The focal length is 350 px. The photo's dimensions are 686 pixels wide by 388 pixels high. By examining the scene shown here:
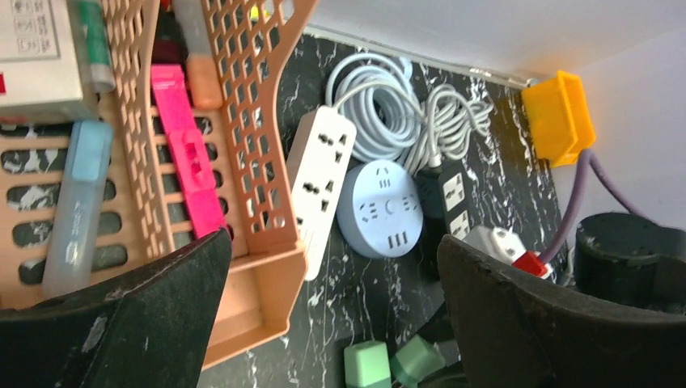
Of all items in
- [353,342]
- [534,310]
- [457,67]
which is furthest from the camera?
[457,67]

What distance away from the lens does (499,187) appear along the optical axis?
1.965ft

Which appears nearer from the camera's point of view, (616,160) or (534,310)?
(534,310)

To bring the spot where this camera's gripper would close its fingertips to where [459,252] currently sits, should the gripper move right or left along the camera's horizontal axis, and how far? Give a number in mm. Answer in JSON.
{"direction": "right", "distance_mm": 46}

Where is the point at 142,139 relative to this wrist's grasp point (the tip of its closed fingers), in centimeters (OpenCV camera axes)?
(-11.2, -5.2, 5.5)

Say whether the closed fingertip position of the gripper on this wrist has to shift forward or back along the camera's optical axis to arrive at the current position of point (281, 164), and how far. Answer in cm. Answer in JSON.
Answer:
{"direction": "forward", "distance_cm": 9.1}

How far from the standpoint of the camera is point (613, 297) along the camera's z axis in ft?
0.873

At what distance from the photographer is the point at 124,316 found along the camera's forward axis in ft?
0.251

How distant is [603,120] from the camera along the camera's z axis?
0.714 m

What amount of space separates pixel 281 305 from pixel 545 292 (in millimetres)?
220

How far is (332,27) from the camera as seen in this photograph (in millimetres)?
422

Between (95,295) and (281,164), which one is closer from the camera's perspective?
(95,295)

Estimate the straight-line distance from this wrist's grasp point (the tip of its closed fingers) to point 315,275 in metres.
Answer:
0.167

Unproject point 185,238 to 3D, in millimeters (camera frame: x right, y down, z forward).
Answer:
(-120, 33, 276)

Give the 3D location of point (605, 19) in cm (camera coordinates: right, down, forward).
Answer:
(42.8, -28.3, 55.0)

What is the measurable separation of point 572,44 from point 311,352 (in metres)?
0.676

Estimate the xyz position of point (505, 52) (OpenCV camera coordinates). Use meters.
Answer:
(0.289, -0.248, 0.595)

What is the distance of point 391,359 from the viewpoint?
378 mm

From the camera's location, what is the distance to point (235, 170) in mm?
300

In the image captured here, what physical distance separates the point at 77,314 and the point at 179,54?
255 mm

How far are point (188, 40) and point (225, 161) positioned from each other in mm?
103

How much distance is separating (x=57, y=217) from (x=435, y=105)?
0.438 metres

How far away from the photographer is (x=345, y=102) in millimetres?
380

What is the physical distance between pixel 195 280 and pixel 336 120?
0.248m

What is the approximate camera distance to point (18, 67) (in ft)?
0.644

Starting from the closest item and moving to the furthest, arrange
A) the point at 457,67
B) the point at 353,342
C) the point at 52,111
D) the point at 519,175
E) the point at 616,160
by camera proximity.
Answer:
the point at 52,111 < the point at 353,342 < the point at 457,67 < the point at 519,175 < the point at 616,160

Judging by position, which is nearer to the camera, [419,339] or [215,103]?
[215,103]
